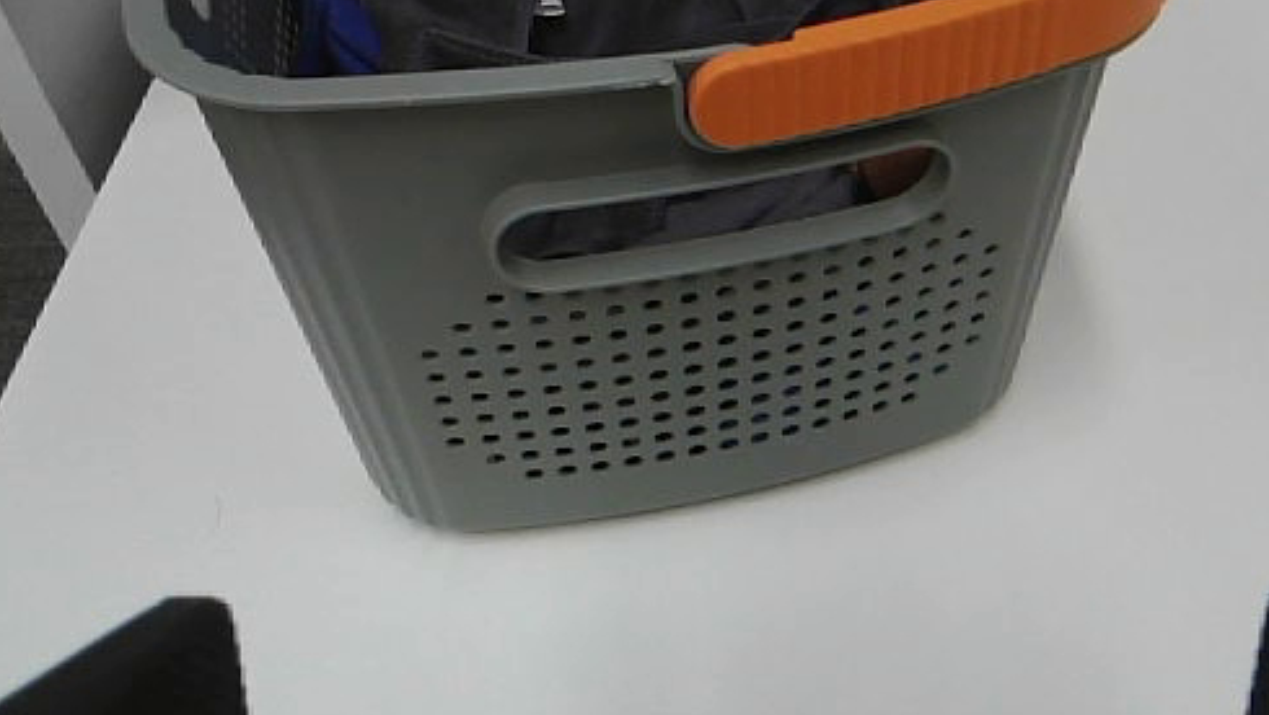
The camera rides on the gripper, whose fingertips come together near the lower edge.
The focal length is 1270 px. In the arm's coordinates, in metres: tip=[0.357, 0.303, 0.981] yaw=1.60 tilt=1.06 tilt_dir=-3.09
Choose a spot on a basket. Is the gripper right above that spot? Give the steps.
Basket: at (705, 340)
Spot straight below the gripper: below the picture
Error right in the picture ≈ -0.015 m
Error up in the picture ≈ 0.180 m
Picture right, in the arm's axes = (cos(yaw), sin(yaw)) = (cos(1.60), sin(1.60)) = (-0.029, 1.000)
Picture up, in the arm's axes = (-sin(yaw), cos(yaw)) = (-1.000, -0.029)
Move = error right × picture right + error up × picture up = -0.015 × (-0.029, 1.000) + 0.180 × (-1.000, -0.029) = (-0.180, -0.020) m
Goal = tip + move = (0.357, 0.303) + (-0.180, -0.020) = (0.177, 0.283) m
Distance to move = √((-0.180)² + (-0.020)²) = 0.181 m
Lined up (within 0.02 m)? 0.181 ≥ 0.02, so no
